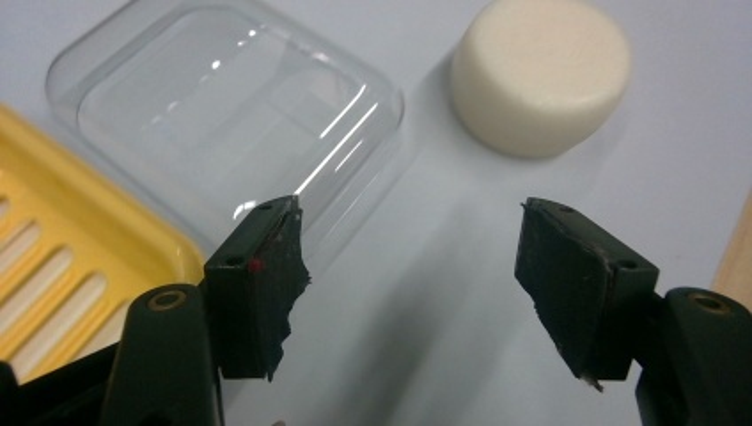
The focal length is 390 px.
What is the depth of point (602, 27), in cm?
14.6
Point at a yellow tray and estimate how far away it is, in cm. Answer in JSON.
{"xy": [71, 240], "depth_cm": 14.0}
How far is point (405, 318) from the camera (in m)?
0.143
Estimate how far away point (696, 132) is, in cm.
17.3
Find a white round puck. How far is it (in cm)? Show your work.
Position in the image: (541, 75)
Endpoints: (451, 79), (628, 79)
Apparent span = 628 - 451 = 177 px
Actual span ≈ 6.4 cm
Depth = focal length · actual span / apparent span = 390 · 6.4 / 177 = 14.1 cm
